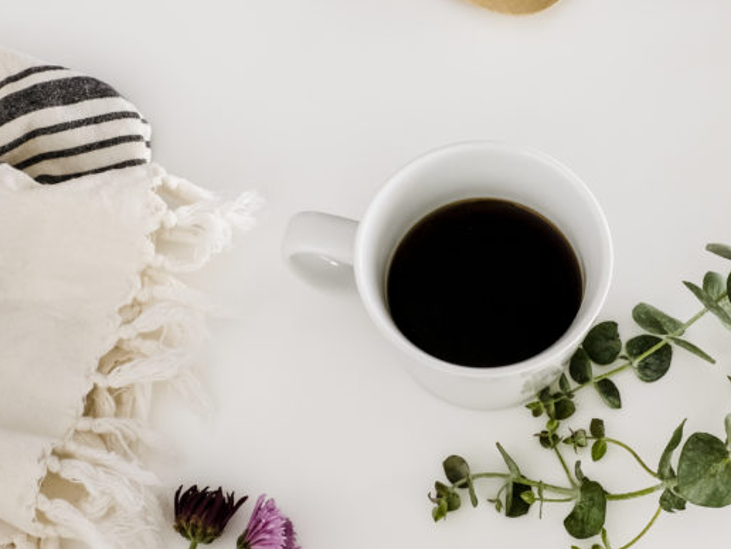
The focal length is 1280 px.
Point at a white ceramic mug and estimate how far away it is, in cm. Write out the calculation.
Location: (431, 196)
Opposite edges: (286, 233), (612, 273)
Size in the image = sqrt((612 - 286)^2 + (273 - 233)^2) = 328 px
Real size: about 11.5 cm
Distance = focal length * real size / size in the image = 1280 * 11.5 / 328 = 44.9 cm
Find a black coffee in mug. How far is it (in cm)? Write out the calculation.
Location: (483, 283)
Opposite edges: (387, 285), (582, 281)
Size in the image = sqrt((582 - 387)^2 + (285 - 281)^2) = 195 px
Real size: about 7.3 cm
Distance = focal length * real size / size in the image = 1280 * 7.3 / 195 = 47.9 cm
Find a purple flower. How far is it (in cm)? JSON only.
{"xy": [269, 545], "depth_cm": 48.4}
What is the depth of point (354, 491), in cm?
50.8
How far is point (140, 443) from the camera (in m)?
0.51
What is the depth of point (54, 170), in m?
0.53
